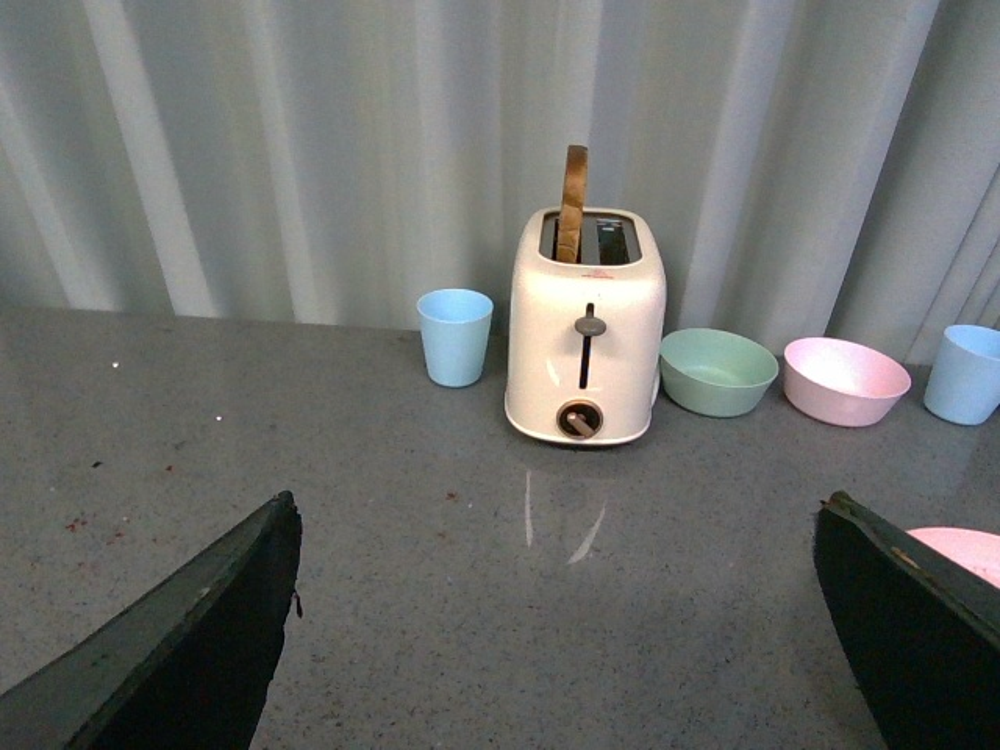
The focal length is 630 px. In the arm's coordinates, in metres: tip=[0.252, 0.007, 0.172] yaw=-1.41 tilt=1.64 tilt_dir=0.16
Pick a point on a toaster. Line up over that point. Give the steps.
Toaster: at (585, 316)
Going straight down, the gripper lands: below the image
Offset right in the image ≈ 0.062 m
Offset up in the image ≈ 0.381 m
Image right, in the arm's axes = (cos(yaw), sin(yaw)) = (cos(-1.41), sin(-1.41)) = (0.160, -0.987)
Image up, in the arm's axes = (-sin(yaw), cos(yaw)) = (0.987, 0.160)
Move = offset right × image right + offset up × image up = 0.062 × (0.160, -0.987) + 0.381 × (0.987, 0.160) = (0.386, 0.000) m
New position = tip + move = (0.252, 0.007) + (0.386, 0.000) = (0.638, 0.007) m
Distance to move = √(0.386² + 0.000²) = 0.386 m
Lined up already (within 0.02 m)? 0.386 ≥ 0.02, so no
